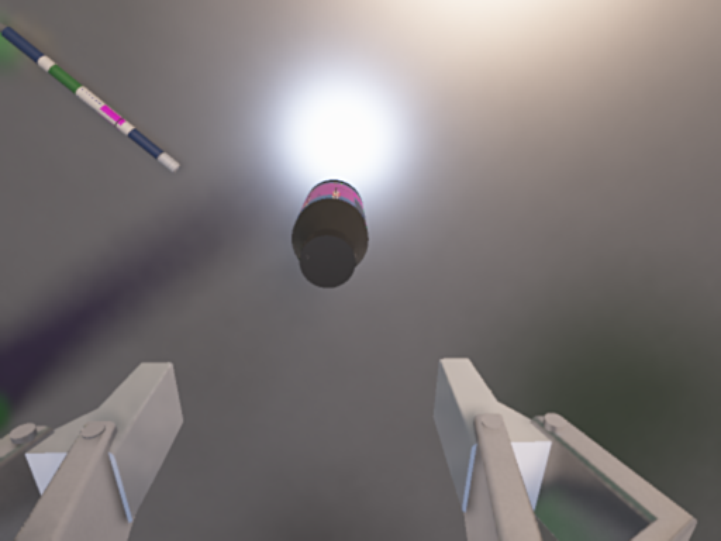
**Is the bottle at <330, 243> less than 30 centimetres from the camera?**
Yes

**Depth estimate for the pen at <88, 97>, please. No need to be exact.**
29 centimetres

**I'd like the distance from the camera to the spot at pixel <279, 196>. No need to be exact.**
33 centimetres

